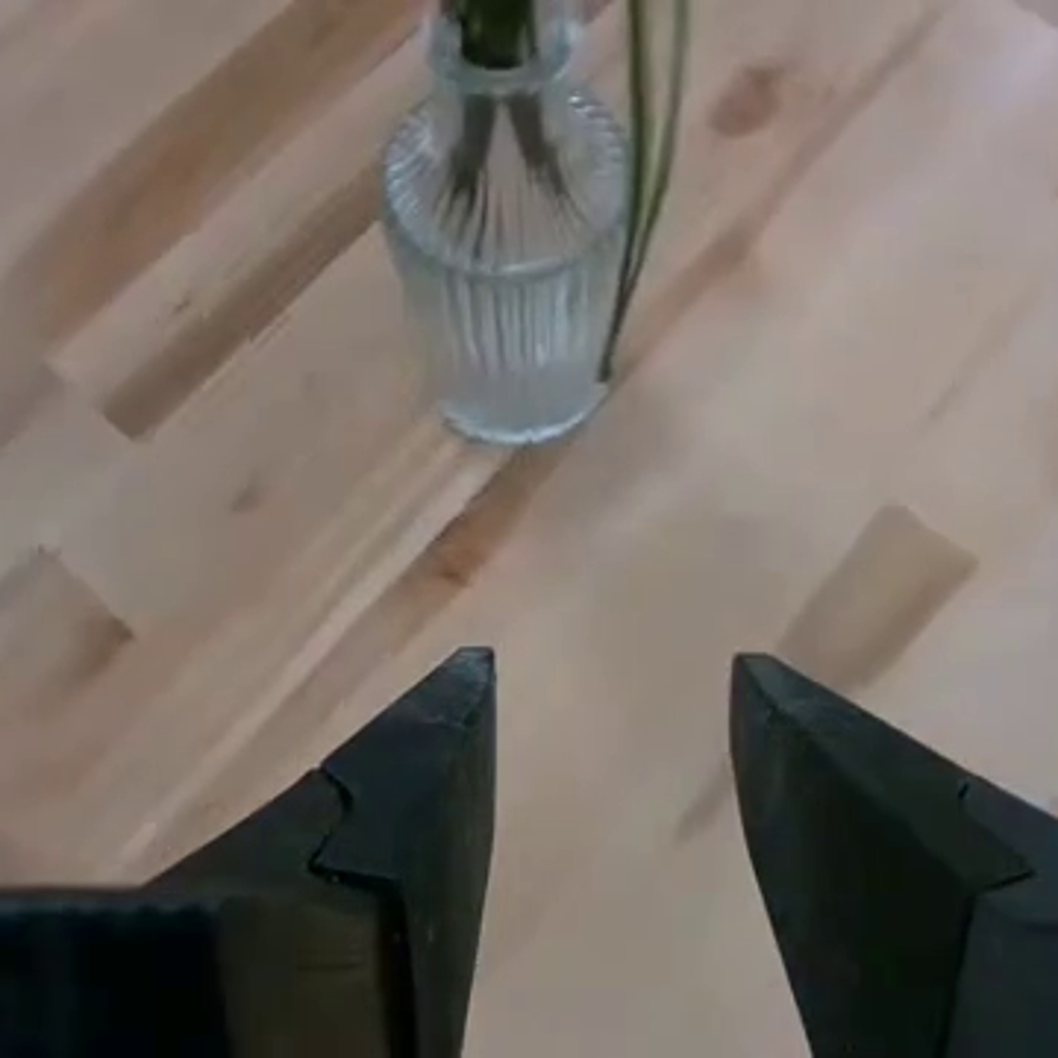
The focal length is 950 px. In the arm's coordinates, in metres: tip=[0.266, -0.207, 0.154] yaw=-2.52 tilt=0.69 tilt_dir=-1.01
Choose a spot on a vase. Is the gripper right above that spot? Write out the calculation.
Vase: pixel (509, 151)
Where the gripper would land: (550, 798)
Error right in the picture: about -0.013 m
Error up in the picture: about 0.121 m
Picture right, in the arm's axes = (cos(yaw), sin(yaw)) = (cos(-2.52), sin(-2.52)) = (-0.813, -0.582)
Picture up, in the arm's axes = (-sin(yaw), cos(yaw)) = (0.582, -0.813)
Move = error right * picture right + error up * picture up = -0.013 * (-0.813, -0.582) + 0.121 * (0.582, -0.813) = (0.081, -0.091) m
Target = tip + move = (0.266, -0.207) + (0.081, -0.091) = (0.347, -0.298) m
Distance to move = sqrt(0.081^2 + (-0.091)^2) = 0.122 m
Lined up (within 0.02 m)? 0.122 >= 0.02, so no
